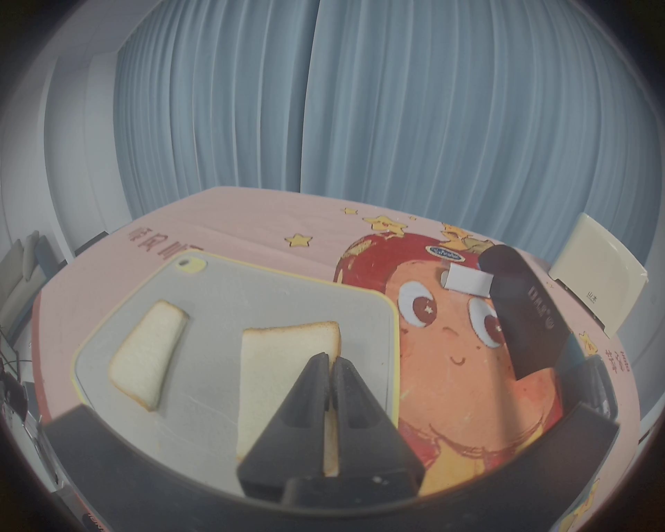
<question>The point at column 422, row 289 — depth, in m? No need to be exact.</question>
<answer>approx. 0.18m</answer>
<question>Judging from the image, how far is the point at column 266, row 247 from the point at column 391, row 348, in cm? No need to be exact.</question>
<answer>approx. 18cm</answer>
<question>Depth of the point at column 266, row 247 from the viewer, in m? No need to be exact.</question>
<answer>approx. 0.22m</answer>
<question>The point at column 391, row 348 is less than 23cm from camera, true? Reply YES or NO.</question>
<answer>YES</answer>
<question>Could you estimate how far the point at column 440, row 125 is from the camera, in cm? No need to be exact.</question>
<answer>approx. 56cm</answer>
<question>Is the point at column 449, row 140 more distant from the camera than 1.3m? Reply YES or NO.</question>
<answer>NO</answer>
